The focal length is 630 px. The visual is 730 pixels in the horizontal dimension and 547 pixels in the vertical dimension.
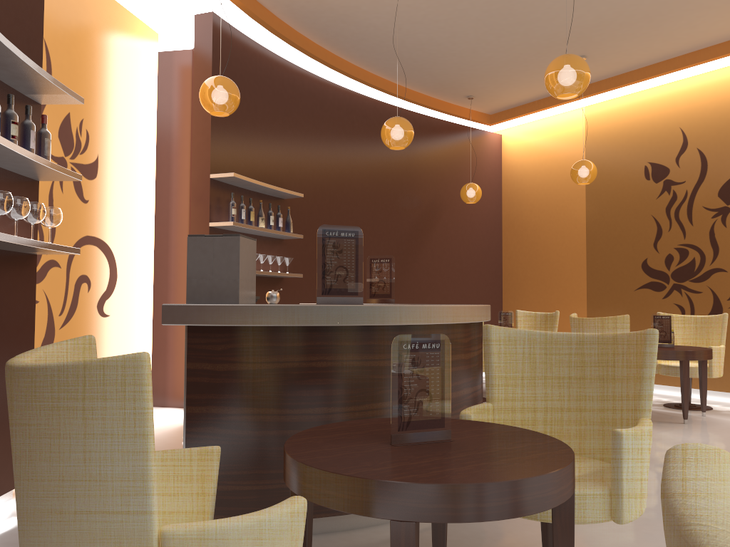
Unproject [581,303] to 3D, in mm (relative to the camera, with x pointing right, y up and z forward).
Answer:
(3020, -423, 8824)

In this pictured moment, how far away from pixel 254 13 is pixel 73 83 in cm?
185

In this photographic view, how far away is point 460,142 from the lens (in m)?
9.53

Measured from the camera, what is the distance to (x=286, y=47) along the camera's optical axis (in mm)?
6872

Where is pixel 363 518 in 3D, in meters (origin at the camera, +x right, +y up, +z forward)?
(-0.01, -1.21, 3.12)

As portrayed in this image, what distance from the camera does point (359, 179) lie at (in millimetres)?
8091

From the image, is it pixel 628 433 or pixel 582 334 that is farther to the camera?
pixel 582 334

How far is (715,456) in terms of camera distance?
41 cm

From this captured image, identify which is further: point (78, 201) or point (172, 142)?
point (172, 142)

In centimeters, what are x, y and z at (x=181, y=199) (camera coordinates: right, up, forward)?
(-194, 79, 669)

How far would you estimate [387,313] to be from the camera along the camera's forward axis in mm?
3127

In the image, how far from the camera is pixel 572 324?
5.93m

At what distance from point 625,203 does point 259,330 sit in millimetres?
6747

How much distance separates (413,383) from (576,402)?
1116 millimetres

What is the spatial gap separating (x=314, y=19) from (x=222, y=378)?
4.67 metres

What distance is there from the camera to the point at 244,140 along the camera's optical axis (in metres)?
6.32

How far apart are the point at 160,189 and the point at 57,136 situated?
1.85 m

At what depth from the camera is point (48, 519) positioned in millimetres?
1242

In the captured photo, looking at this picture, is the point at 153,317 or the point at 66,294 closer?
the point at 66,294

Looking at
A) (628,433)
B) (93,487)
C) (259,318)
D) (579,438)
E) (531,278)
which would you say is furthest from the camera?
(531,278)

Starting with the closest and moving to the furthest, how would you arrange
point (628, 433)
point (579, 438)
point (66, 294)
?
point (628, 433), point (579, 438), point (66, 294)

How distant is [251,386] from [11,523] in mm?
1433

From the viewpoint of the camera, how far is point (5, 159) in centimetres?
306
